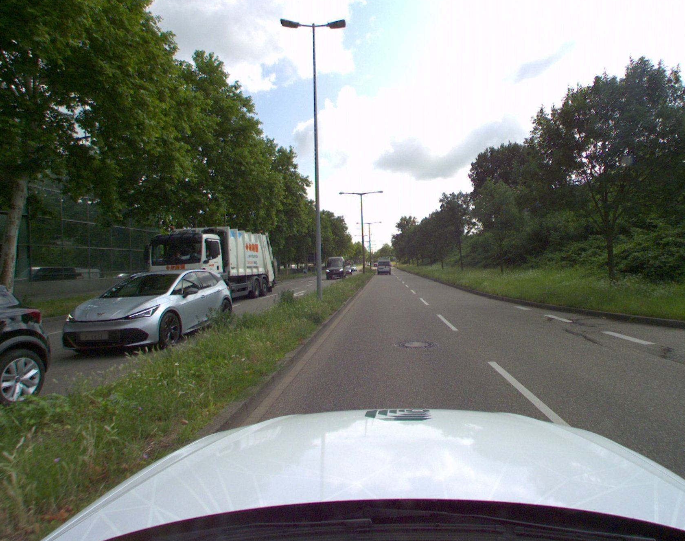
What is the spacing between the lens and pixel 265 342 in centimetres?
657

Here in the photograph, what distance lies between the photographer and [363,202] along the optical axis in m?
48.6

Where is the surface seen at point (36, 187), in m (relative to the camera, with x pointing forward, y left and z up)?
(18.33, 12.65, 3.45)

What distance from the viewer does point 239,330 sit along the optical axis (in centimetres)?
767

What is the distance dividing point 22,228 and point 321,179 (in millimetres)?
33758

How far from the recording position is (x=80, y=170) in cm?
1772

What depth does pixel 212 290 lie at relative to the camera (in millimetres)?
10142

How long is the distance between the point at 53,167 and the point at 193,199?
9.98 m

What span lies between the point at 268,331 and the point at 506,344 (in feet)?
14.4

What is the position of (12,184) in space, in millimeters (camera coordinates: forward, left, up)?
(20556, 15236, 4022)

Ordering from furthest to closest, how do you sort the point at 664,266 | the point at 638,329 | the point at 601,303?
the point at 664,266, the point at 601,303, the point at 638,329

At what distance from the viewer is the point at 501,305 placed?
1397 centimetres

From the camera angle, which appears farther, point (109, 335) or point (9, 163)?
point (9, 163)

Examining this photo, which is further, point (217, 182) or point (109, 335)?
point (217, 182)

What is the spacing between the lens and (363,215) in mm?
48626

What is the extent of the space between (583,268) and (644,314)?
1179cm

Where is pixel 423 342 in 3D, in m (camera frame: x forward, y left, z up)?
(7.67, -1.63, -1.40)

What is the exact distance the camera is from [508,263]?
34.9 metres

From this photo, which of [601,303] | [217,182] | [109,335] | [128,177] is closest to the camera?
[109,335]

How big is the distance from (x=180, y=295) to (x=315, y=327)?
10.4ft

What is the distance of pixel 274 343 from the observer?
6.83 m

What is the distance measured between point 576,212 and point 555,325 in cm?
750

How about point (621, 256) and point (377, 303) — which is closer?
point (377, 303)
